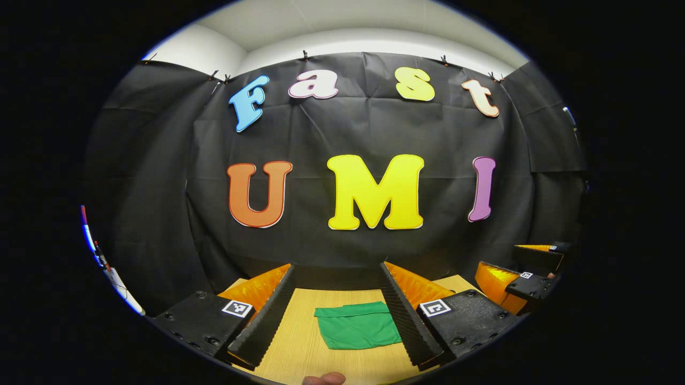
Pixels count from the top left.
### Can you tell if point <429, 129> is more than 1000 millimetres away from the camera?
No

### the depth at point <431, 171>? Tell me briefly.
Roughly 601 millimetres.

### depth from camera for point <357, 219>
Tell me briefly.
Maybe 618 millimetres.

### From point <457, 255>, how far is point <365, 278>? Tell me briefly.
About 438 millimetres.

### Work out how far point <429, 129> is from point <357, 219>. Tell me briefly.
Looks like 520 millimetres.

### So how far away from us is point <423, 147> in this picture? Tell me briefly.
Somewhere near 603 millimetres.

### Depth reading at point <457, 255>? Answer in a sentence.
I'd estimate 603 millimetres.

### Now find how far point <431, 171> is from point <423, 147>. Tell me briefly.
114 millimetres

